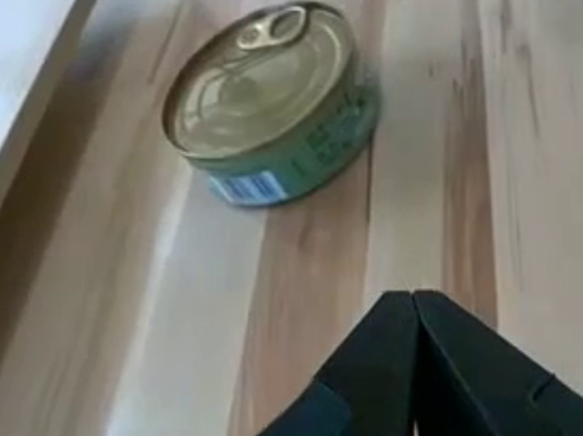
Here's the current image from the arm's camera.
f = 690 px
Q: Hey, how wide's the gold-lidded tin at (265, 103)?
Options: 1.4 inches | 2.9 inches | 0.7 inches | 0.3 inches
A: 2.9 inches
